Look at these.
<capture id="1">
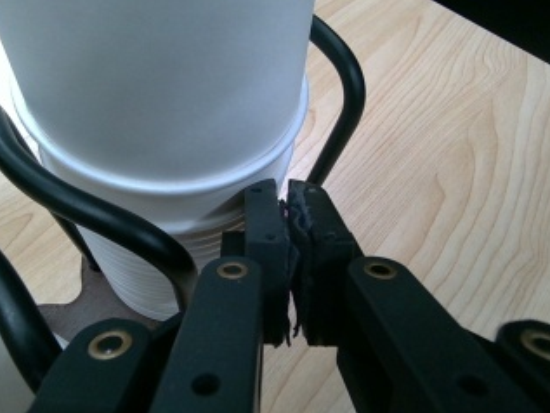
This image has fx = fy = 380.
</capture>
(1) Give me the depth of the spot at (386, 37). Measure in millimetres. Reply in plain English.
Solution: The spot at (386, 37) is at a depth of 341 mm.
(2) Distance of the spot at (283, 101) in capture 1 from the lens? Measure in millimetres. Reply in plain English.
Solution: The camera is separated from the spot at (283, 101) in capture 1 by 76 mm.
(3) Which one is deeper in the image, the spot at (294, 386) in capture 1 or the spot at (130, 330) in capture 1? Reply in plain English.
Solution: Between the spot at (130, 330) in capture 1 and the spot at (294, 386) in capture 1, the object deeper in the scene is the spot at (294, 386) in capture 1.
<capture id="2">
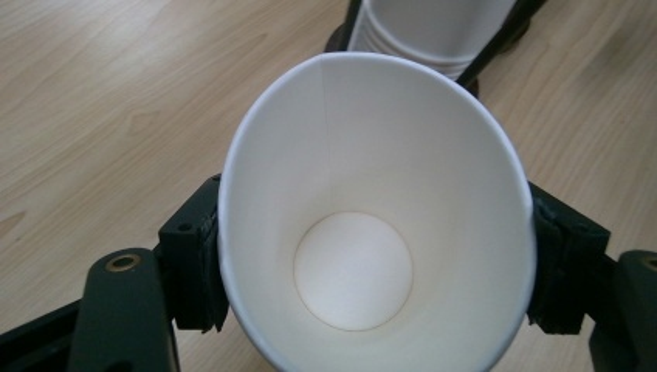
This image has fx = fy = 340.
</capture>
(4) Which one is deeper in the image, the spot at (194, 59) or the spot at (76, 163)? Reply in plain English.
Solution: Checking the spot at (76, 163) against the spot at (194, 59), the farther from the camera turns out to be the spot at (194, 59).
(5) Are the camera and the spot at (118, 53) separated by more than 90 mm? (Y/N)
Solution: Y
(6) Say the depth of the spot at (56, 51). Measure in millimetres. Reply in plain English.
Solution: From where the picture was taken, the spot at (56, 51) is about 208 mm away.
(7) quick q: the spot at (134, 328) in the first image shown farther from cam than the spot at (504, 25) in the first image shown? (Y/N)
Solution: N
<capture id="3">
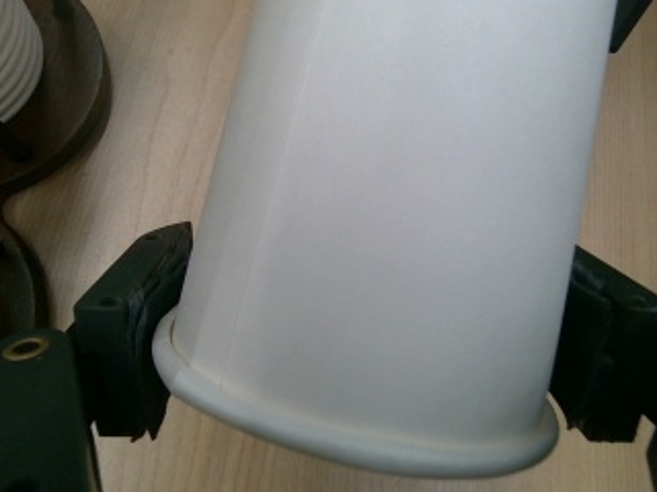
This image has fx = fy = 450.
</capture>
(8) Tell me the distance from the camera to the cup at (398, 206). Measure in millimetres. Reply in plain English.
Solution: Seen from the camera, the cup at (398, 206) lies at a depth of 53 mm.
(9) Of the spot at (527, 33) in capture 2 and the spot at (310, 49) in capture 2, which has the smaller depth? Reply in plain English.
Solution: Out of the spot at (527, 33) in capture 2 and the spot at (310, 49) in capture 2, closest to the camera is the spot at (310, 49) in capture 2.
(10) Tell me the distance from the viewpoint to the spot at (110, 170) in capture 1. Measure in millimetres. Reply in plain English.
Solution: The estimated depth of the spot at (110, 170) in capture 1 from the camera is 71 mm.
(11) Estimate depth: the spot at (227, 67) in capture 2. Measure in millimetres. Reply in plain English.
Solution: The camera sees the spot at (227, 67) in capture 2 at a depth of 220 mm.
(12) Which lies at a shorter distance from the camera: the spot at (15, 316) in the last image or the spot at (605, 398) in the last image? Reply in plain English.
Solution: Measured from the camera, the closer of the spot at (15, 316) in the last image and the spot at (605, 398) in the last image is the spot at (605, 398) in the last image.
